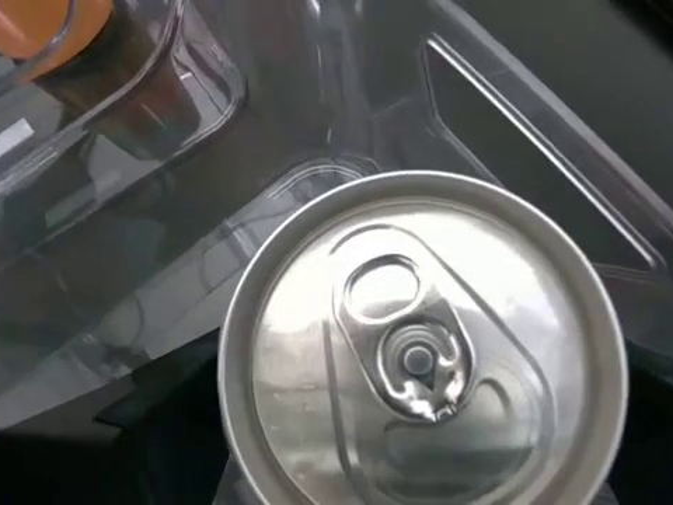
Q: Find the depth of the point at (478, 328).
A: 7.7 cm from the camera.
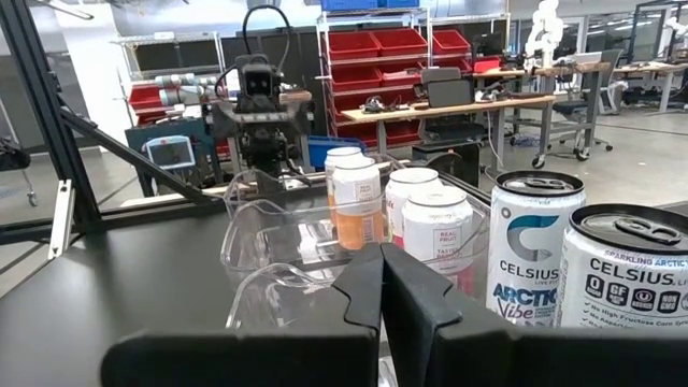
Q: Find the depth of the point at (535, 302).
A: 22.9 cm from the camera.
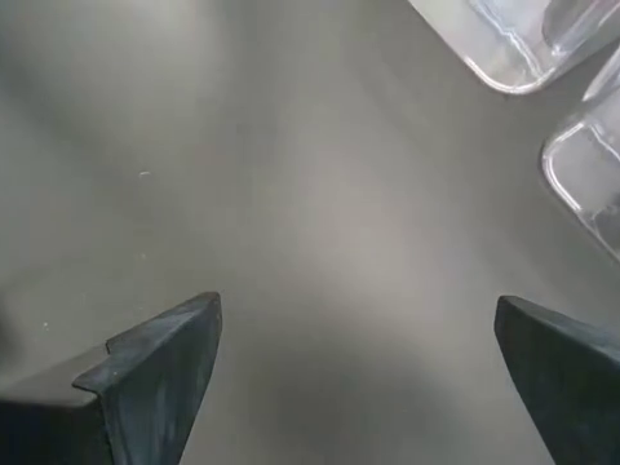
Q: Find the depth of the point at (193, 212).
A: 24.6 cm from the camera.
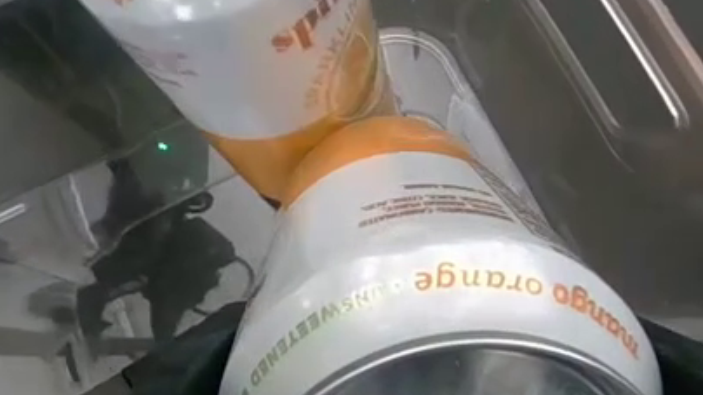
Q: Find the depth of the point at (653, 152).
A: 20.6 cm from the camera.
